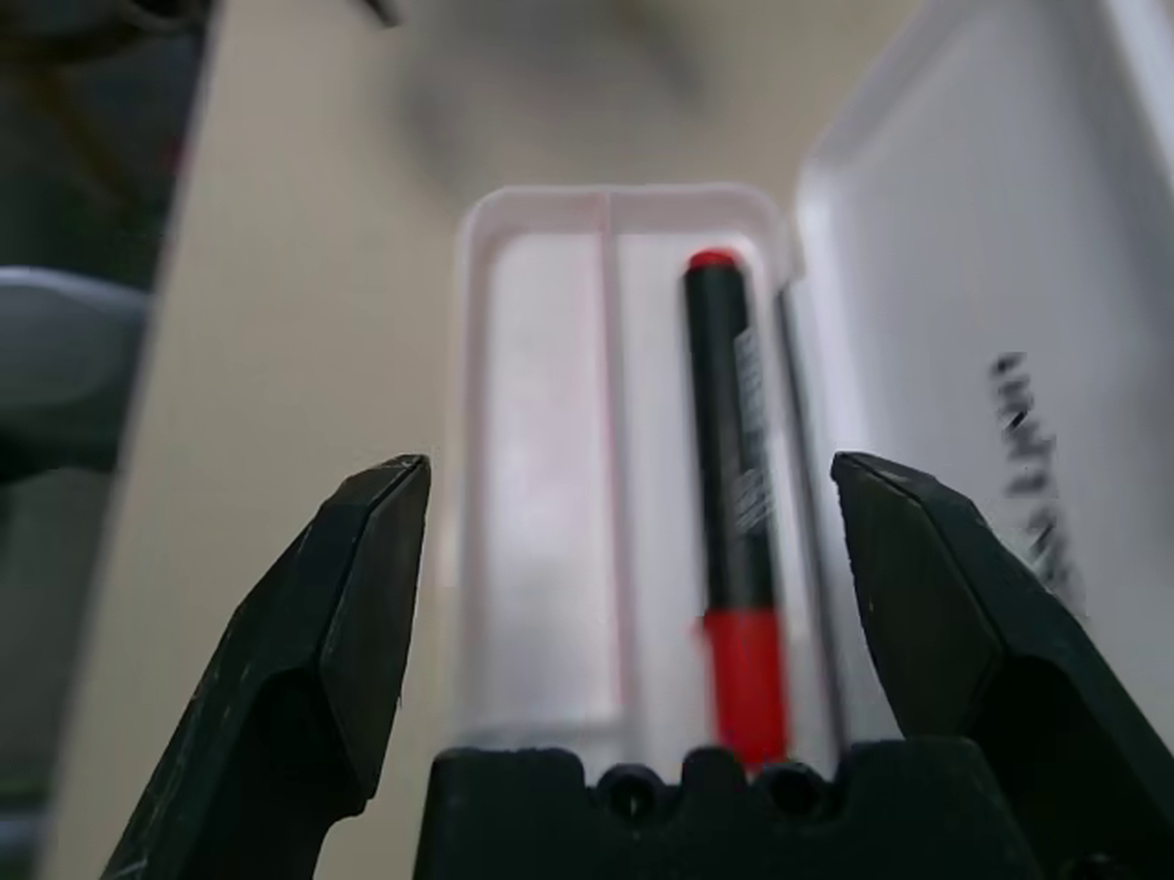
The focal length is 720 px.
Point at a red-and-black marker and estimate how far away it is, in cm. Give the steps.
Location: (736, 461)
Endpoints: (712, 251), (752, 763)
Apparent size = √((752 - 712)² + (763 - 251)²) = 514 px
True size ≈ 12.1 cm
Depth = focal length × true size / apparent size = 720 × 12.1 / 514 = 16.9 cm
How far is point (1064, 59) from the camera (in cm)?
12.3
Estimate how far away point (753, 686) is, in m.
0.149
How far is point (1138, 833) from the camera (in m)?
0.064
